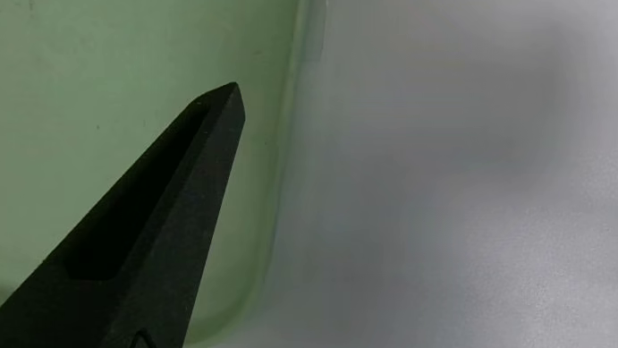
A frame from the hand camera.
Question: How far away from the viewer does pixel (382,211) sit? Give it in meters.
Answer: Around 0.208 meters.

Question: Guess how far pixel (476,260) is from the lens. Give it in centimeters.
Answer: I'd estimate 20.0 centimeters.

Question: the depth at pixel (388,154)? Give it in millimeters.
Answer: About 206 millimeters from the camera.

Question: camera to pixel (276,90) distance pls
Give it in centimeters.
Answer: The camera is 21.4 centimeters from pixel (276,90).

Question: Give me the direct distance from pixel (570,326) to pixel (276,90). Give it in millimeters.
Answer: That's roughly 133 millimeters.

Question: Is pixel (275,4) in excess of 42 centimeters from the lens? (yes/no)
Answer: no

